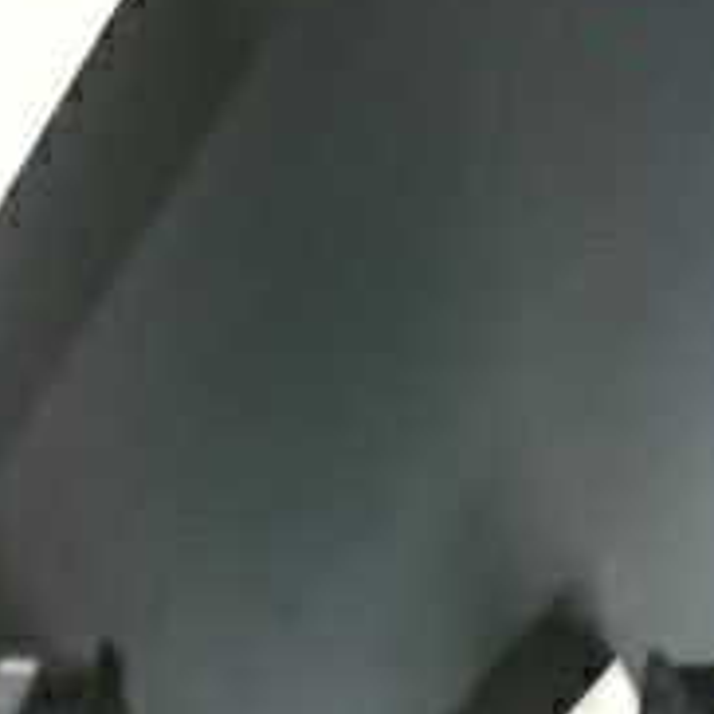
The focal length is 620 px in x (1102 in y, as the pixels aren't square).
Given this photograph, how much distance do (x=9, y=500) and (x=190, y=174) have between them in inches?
3.45

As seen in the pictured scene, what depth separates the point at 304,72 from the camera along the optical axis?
0.189 metres

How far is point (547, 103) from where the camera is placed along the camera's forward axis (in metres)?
0.188

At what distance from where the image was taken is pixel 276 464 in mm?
201

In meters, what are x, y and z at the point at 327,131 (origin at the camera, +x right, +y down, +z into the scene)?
(-0.009, -0.039, 0.191)

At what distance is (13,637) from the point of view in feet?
0.686

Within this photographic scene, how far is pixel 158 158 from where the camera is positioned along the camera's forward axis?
0.632 ft

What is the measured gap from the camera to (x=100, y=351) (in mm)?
199

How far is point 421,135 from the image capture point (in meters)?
0.190

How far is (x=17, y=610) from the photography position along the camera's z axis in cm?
20.8

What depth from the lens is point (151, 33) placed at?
0.189m

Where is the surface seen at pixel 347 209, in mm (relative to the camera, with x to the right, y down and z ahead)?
(-3, -26, 193)

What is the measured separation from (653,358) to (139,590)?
17.1 cm

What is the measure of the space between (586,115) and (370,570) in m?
0.104

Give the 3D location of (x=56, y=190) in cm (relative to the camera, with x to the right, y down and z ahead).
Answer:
(-9.5, -3.0, 19.4)

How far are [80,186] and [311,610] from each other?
0.107m

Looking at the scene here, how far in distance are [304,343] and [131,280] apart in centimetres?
5.6

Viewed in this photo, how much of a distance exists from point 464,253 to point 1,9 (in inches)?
5.83
